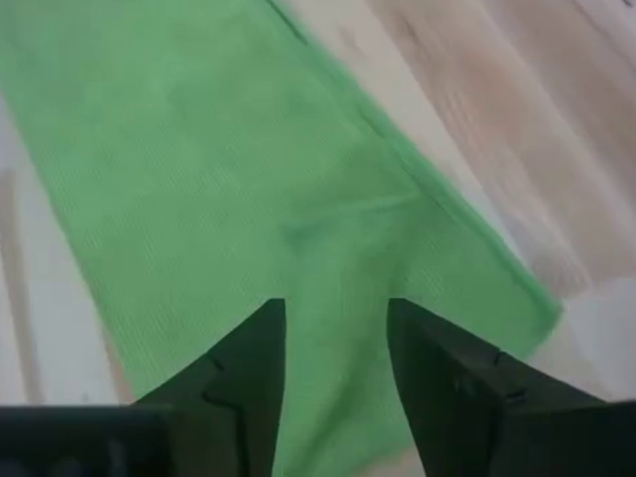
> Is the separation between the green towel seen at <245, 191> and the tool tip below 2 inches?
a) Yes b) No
b
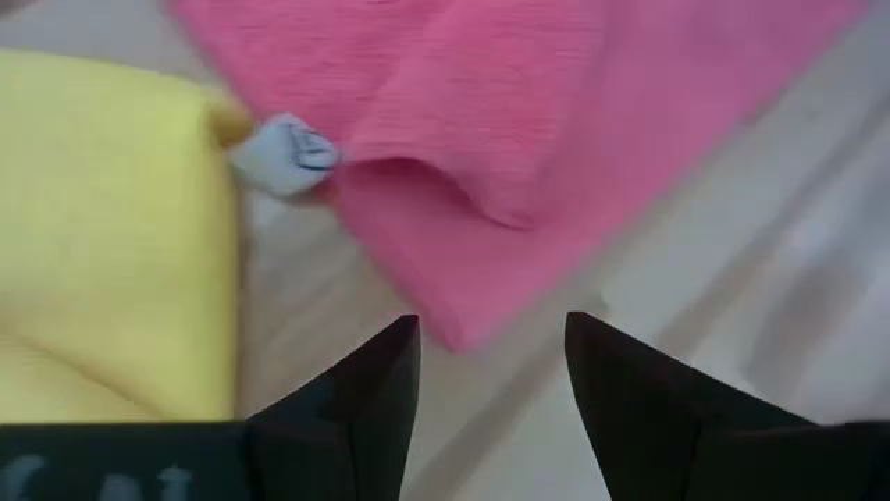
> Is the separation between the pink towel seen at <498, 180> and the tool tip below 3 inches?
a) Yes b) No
a
